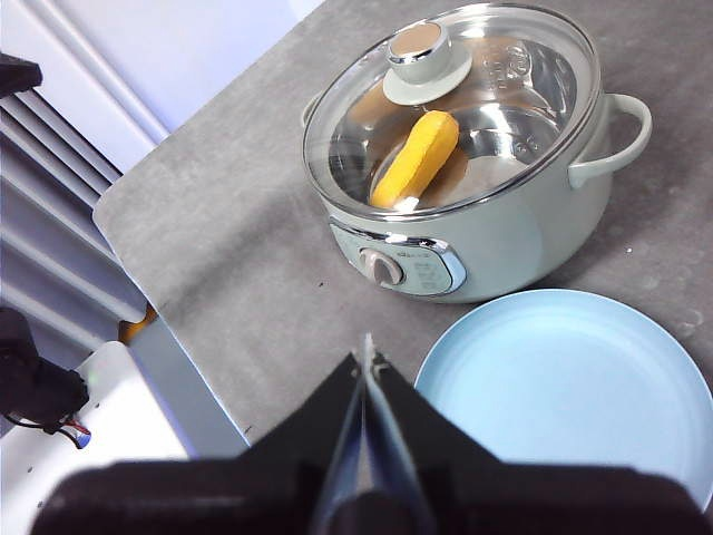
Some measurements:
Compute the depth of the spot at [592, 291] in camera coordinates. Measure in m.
Depth: 0.408 metres.
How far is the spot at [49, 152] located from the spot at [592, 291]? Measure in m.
Best guess: 1.389 metres.
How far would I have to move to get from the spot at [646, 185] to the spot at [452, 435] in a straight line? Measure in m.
Around 0.436 metres.
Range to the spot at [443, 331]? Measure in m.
It's roughly 0.440 metres from the lens.
